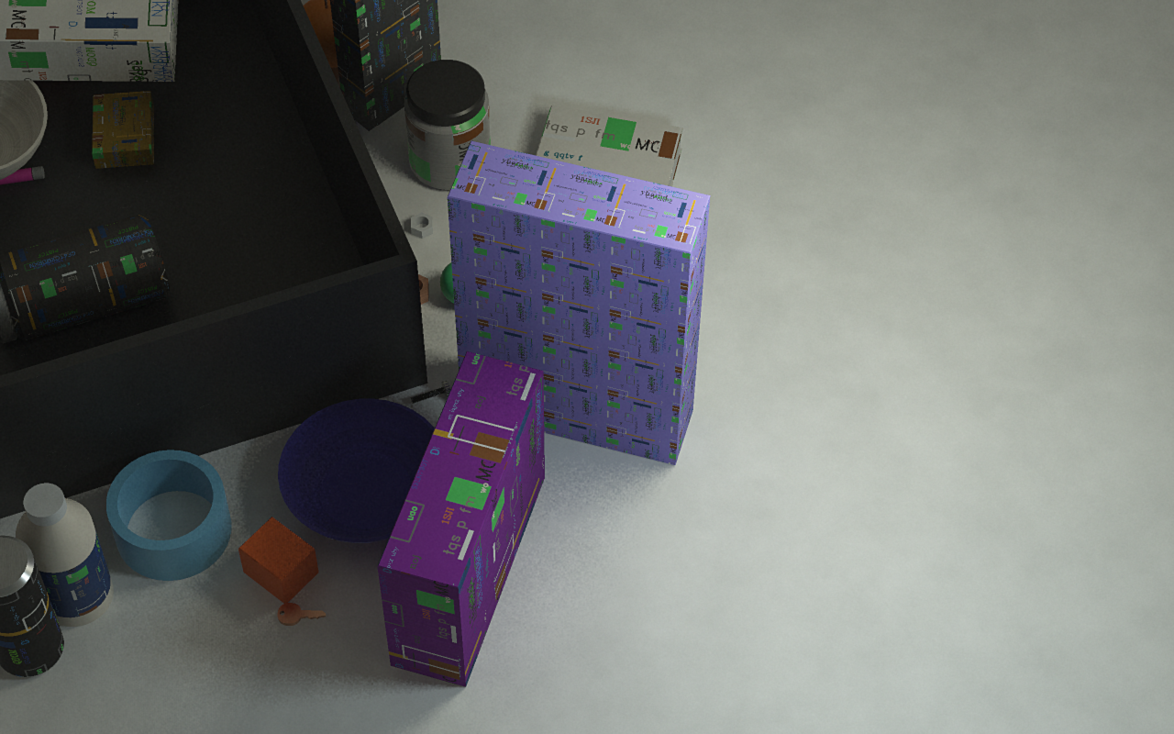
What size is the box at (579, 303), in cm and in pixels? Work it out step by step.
Physical size ~ 19.8 cm
Endpoints: (452, 275), (699, 331)
Size in the image = sqrt((699 - 452)**2 + (331 - 275)**2) = 253 px
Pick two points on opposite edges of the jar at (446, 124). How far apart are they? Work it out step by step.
Physical size ~ 7.3 cm
Endpoints: (406, 126), (489, 122)
Size in the image = sqrt((489 - 406)**2 + (126 - 122)**2) = 83 px
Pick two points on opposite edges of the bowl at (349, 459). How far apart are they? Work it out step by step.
Physical size ~ 12.6 cm
Endpoints: (319, 533), (375, 399)
Size in the image = sqrt((375 - 319)**2 + (533 - 399)**2) = 145 px
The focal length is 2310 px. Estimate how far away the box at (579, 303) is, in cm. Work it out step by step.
Depth = focal length * physical size / size in the image = 2310 * 19.8 / 253 = 180.8 cm
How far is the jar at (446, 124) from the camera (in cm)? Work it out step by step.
Depth = focal length * physical size / size in the image = 2310 * 7.3 / 83 = 203.2 cm
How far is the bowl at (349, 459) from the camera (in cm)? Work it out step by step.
Depth = focal length * physical size / size in the image = 2310 * 12.6 / 145 = 200.7 cm
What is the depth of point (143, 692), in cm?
179.9
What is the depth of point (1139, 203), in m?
2.088
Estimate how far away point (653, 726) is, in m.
1.785
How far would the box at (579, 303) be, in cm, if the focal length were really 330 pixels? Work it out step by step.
Depth = focal length * physical size / size in the image = 330 * 19.8 / 253 = 25.8 cm
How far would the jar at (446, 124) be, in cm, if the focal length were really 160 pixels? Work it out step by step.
Depth = focal length * physical size / size in the image = 160 * 7.3 / 83 = 14.1 cm
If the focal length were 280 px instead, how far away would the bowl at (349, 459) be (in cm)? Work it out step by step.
Depth = focal length * physical size / size in the image = 280 * 12.6 / 145 = 24.3 cm
